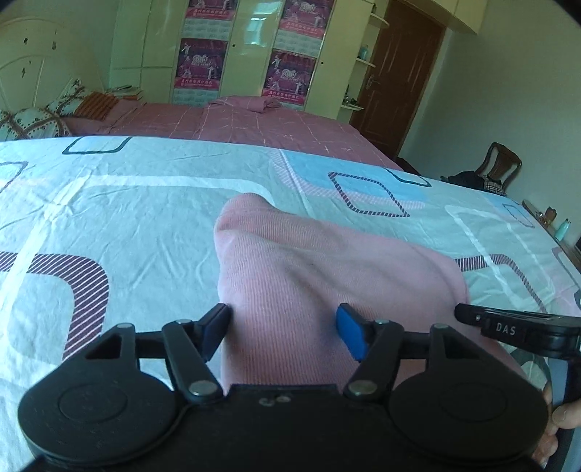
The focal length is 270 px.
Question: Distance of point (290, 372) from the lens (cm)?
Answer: 11.4 cm

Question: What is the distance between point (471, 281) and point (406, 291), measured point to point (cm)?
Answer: 17.2 cm

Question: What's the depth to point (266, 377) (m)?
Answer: 0.111 m

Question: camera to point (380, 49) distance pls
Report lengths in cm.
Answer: 220.4 cm

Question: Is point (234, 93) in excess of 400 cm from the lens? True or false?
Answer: False

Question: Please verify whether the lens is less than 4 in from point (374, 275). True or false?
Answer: False

